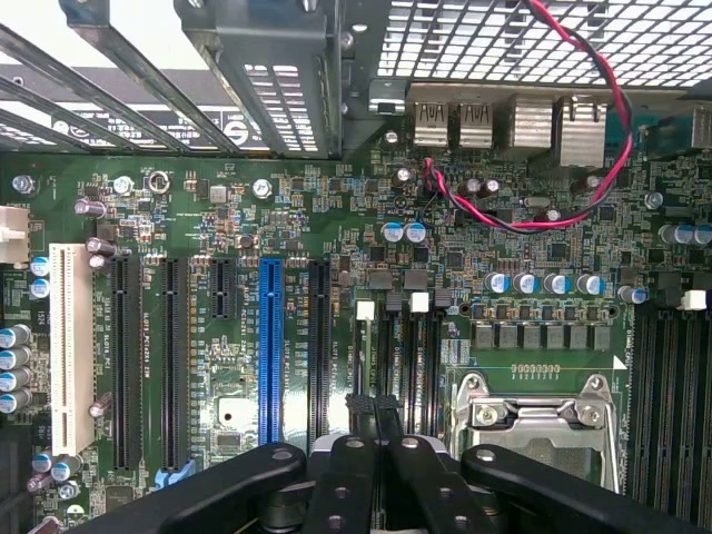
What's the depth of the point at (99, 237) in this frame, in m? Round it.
Somewhere near 0.18 m.
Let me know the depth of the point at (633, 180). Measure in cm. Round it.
That's 19 cm.
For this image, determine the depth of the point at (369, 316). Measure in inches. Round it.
It's about 7 in away.
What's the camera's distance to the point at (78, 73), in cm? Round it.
That's 10 cm.
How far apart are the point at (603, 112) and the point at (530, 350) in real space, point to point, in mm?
That's roughly 101 mm.
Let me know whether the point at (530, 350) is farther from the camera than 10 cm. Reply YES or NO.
YES
